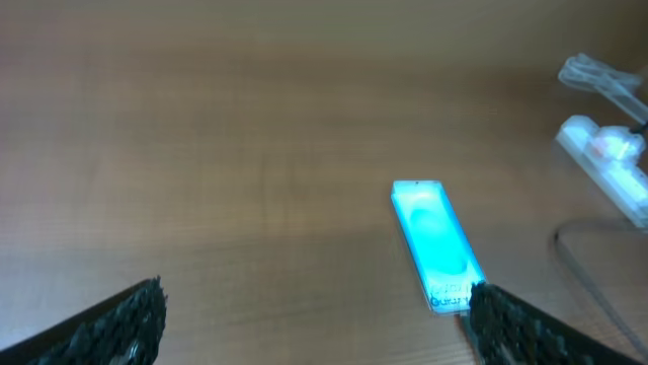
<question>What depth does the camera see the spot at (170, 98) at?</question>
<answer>It's about 0.401 m away.</answer>
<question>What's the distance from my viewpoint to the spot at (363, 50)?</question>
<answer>0.587 m.</answer>
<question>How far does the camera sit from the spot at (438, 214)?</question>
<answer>0.376 m from the camera.</answer>
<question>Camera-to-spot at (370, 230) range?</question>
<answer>The spot at (370, 230) sits about 0.350 m away.</answer>
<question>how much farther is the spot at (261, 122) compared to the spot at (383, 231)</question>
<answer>Looks like 0.060 m.</answer>
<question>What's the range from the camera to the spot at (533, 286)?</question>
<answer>About 0.355 m from the camera.</answer>
